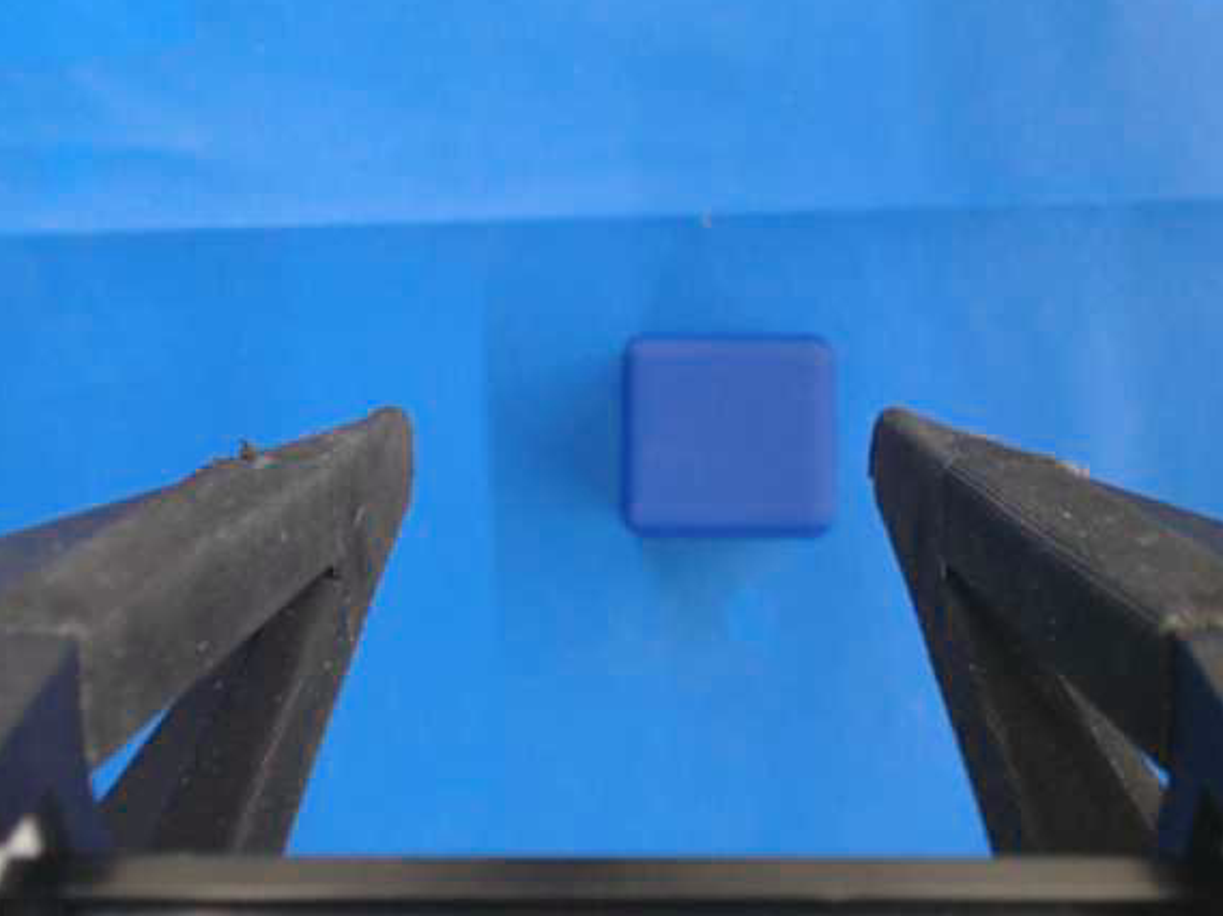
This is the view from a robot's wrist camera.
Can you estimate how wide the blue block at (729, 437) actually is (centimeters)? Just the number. 4.0
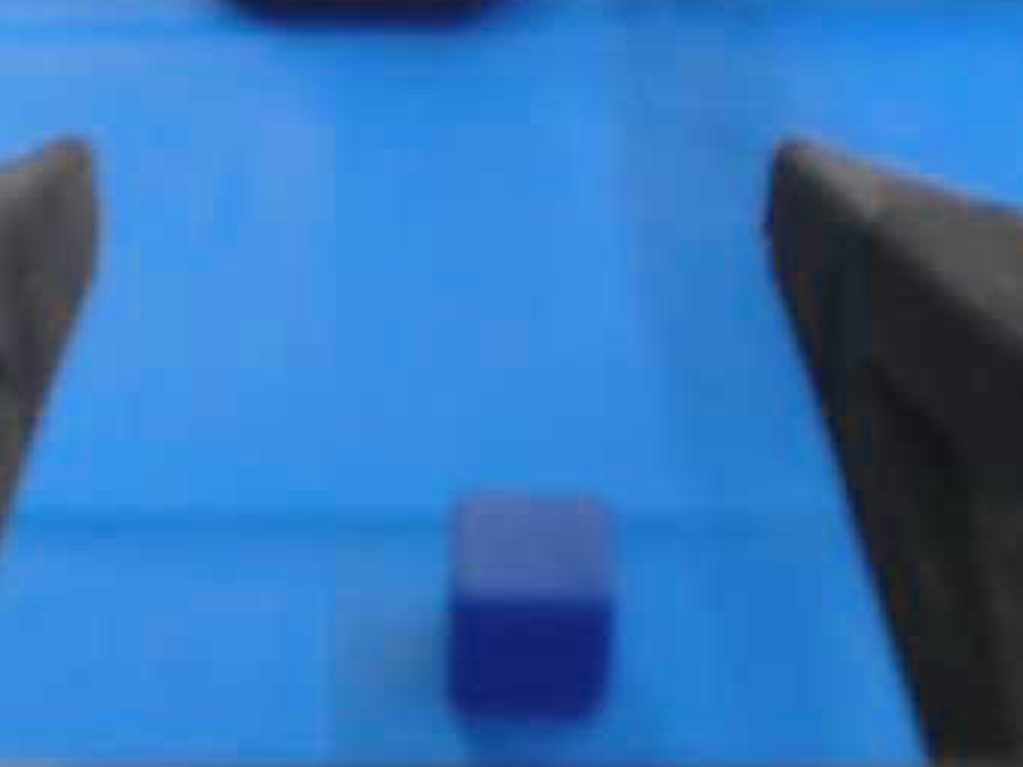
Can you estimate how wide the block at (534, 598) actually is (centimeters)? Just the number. 3.8
